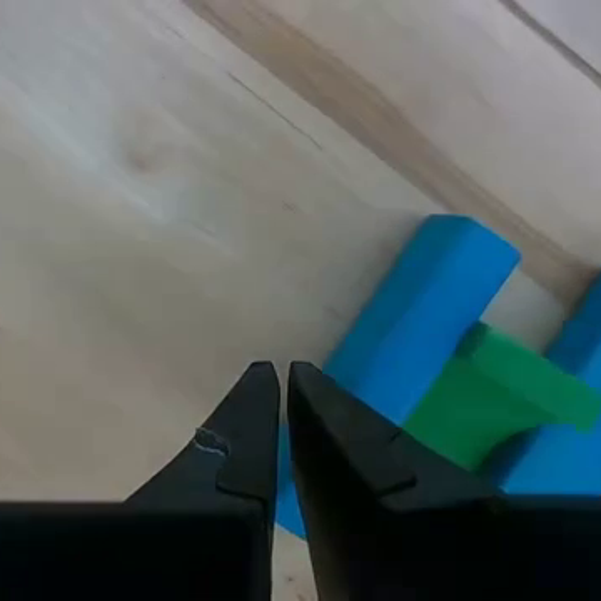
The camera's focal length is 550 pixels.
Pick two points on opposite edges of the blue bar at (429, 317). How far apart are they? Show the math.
Actual size ≈ 2.3 cm
Edge pixels: (380, 284), (460, 339)
Size in pixels = √((460 - 380)² + (339 - 284)²) = 97 px
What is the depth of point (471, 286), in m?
0.114
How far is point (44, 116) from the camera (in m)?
0.128
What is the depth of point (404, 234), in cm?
13.2
